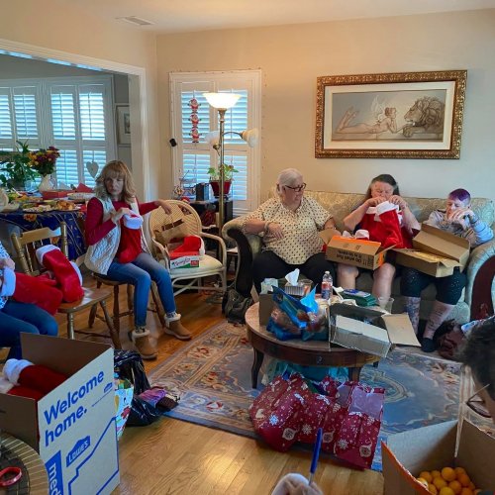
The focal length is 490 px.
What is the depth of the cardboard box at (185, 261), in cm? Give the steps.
Edges: (169, 263), (199, 260)
Physical size: about 21.8 cm
Size in pixels = sqrt((199 - 169)^2 + (263 - 260)^2) = 30 px
Depth = focal length * physical size / size in pixels = 490 * 21.8 / 30 = 356.1 cm
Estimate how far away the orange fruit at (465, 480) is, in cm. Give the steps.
Edges: (460, 474), (469, 486)
Physical size: about 4.8 cm
Size in pixels = sqrt((469 - 460)^2 + (486 - 474)^2) = 15 px
Depth = focal length * physical size / size in pixels = 490 * 4.8 / 15 = 156.8 cm
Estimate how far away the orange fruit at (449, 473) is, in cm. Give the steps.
Edges: (440, 474), (456, 474)
Physical size: about 5.3 cm
Size in pixels = 456 - 440 = 16 px
Depth = focal length * physical size / size in pixels = 490 * 5.3 / 16 = 162.3 cm
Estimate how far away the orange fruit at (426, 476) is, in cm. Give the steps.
Edges: (418, 476), (432, 476)
Physical size: about 4.7 cm
Size in pixels = 432 - 418 = 14 px
Depth = focal length * physical size / size in pixels = 490 * 4.7 / 14 = 164.5 cm
